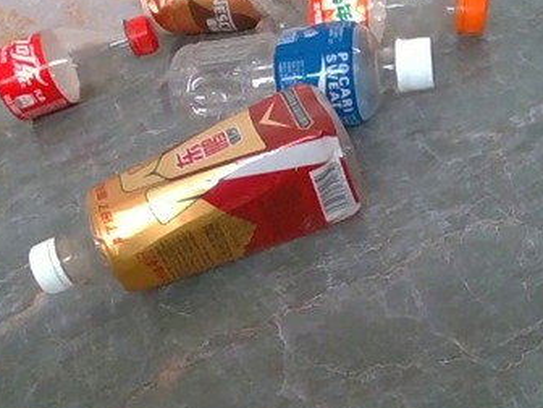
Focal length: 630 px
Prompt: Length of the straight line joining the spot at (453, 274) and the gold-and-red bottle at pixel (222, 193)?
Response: Roughly 4.8 in.

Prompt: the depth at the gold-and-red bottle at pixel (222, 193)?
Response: Roughly 12.5 in from the viewpoint.

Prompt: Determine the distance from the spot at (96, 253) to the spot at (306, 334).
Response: Roughly 4.8 in.

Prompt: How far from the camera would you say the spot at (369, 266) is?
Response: Its depth is about 13.2 in.

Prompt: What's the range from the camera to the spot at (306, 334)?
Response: It's 12.5 in away.

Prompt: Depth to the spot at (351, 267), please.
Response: The spot at (351, 267) sits about 13.3 in away.

